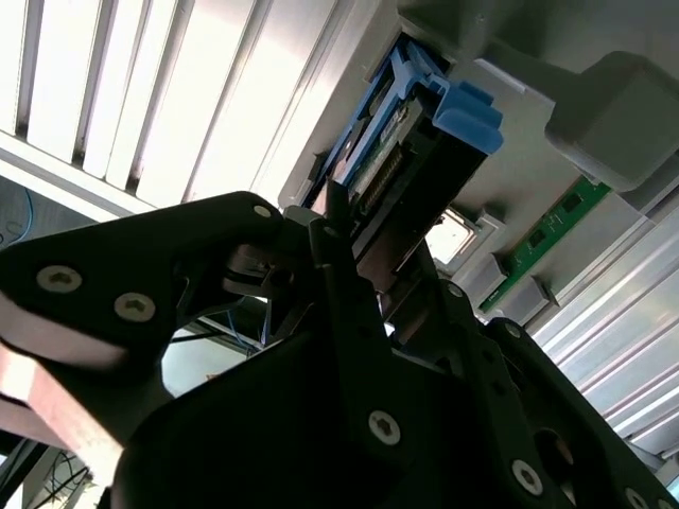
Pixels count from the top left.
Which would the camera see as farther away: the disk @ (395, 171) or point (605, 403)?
Point (605, 403)
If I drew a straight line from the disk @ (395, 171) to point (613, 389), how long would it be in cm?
Roughly 34 cm
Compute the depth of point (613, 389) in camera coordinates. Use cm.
Roughly 35 cm
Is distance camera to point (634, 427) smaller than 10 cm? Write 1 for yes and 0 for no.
0
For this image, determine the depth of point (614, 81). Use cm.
Roughly 10 cm
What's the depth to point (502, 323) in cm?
Roughly 12 cm
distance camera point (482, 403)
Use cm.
Roughly 8 cm
